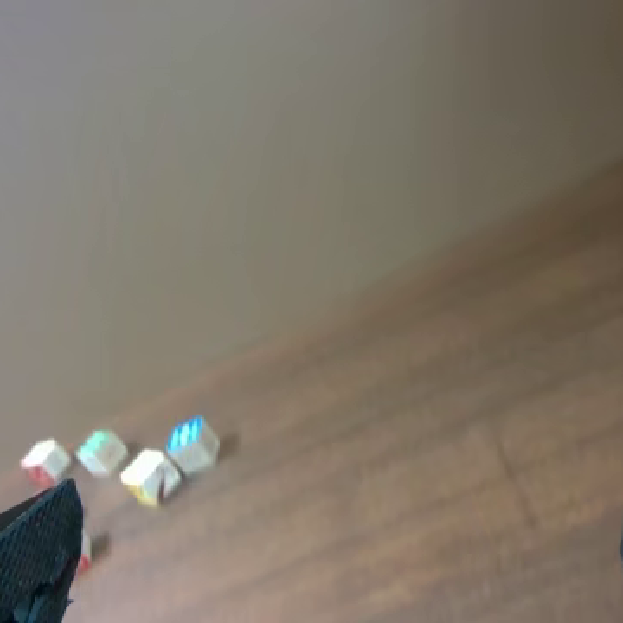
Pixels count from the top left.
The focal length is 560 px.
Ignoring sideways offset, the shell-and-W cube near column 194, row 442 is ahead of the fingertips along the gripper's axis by 12.0 inches.
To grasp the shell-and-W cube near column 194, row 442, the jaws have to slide left.
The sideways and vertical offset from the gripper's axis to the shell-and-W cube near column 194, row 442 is 5.3 inches to the left and 8.7 inches down.
